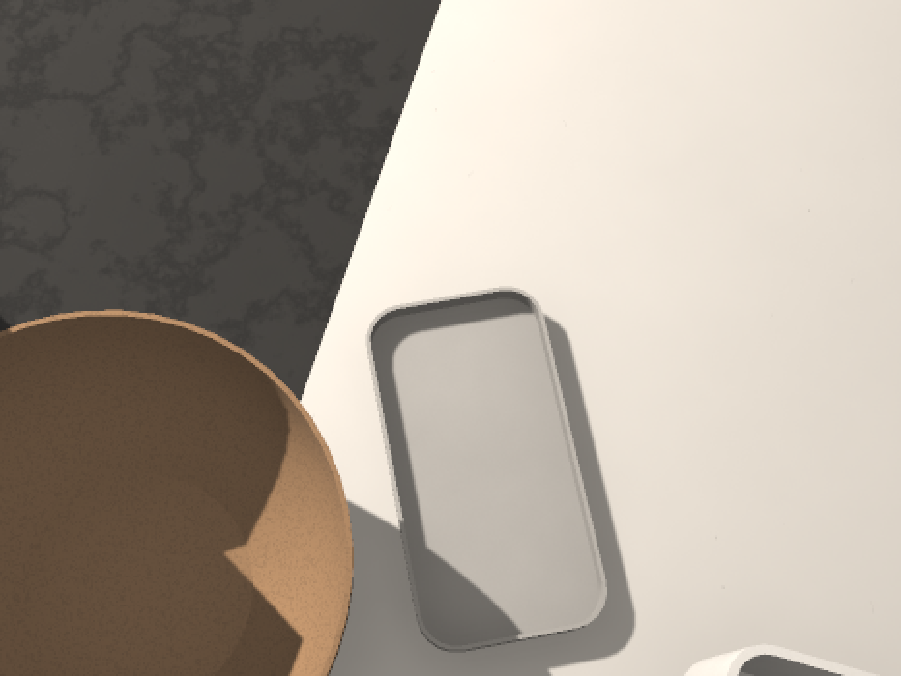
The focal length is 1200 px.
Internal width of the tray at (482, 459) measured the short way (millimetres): 69
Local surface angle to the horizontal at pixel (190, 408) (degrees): 52
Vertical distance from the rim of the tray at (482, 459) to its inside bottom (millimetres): 9
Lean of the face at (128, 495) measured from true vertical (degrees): 90
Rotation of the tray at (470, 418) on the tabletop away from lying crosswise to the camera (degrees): 79
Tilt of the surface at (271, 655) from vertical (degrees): 45
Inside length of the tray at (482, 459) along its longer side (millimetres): 134
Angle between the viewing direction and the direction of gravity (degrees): 18
